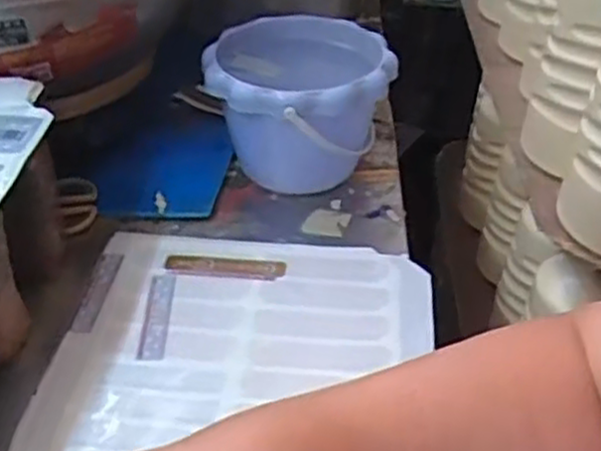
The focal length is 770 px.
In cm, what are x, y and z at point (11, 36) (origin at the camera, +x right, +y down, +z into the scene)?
(-20.8, -13.6, 54.6)

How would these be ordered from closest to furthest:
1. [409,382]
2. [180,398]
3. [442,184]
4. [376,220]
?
1. [409,382]
2. [180,398]
3. [376,220]
4. [442,184]

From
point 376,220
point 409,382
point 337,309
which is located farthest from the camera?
point 376,220

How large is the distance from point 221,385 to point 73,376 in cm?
10.1

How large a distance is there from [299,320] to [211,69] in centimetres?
22.0

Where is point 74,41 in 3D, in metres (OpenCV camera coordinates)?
(-0.169, -0.137, 0.566)

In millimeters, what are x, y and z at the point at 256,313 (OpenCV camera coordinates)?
(-32, 64, 558)

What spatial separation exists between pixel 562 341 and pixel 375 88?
1.054 feet

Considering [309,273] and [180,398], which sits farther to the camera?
[309,273]

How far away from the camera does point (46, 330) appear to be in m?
0.55

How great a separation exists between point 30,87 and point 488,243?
0.66 meters

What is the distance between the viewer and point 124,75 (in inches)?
25.78

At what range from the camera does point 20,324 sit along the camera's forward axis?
1.705 ft

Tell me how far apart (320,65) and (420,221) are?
532mm

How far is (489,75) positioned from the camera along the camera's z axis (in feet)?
3.08

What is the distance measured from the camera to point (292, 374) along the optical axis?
1.688 feet

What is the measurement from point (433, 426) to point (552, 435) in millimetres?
57

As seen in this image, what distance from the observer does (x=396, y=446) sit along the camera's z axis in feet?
0.97

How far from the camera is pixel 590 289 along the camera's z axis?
2.309ft

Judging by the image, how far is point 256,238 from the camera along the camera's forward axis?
0.63m

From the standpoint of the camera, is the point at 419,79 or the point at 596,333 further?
the point at 419,79

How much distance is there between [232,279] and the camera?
0.59 meters

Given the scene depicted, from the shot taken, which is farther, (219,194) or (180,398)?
(219,194)
